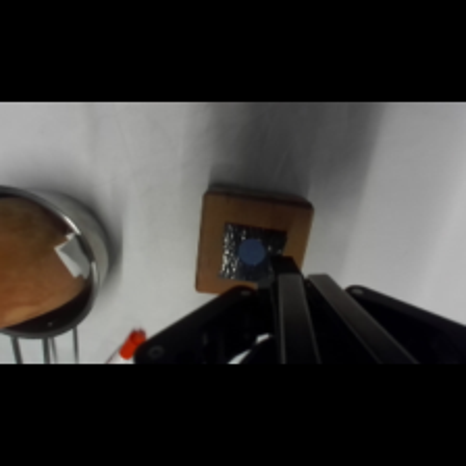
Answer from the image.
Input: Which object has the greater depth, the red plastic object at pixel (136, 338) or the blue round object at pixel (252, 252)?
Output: Measured from the camera, the farther of the red plastic object at pixel (136, 338) and the blue round object at pixel (252, 252) is the red plastic object.
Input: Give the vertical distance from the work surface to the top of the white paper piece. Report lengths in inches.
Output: The top of the white paper piece is 2.7 inches above the work surface.
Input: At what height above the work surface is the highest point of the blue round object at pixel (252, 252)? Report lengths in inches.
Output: Measured up from the work surface, the highest point of the blue round object at pixel (252, 252) is at 1.5 inches.
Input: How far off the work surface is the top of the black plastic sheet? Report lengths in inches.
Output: Measured up from the work surface, the highest point of the black plastic sheet is at 1.5 inches.
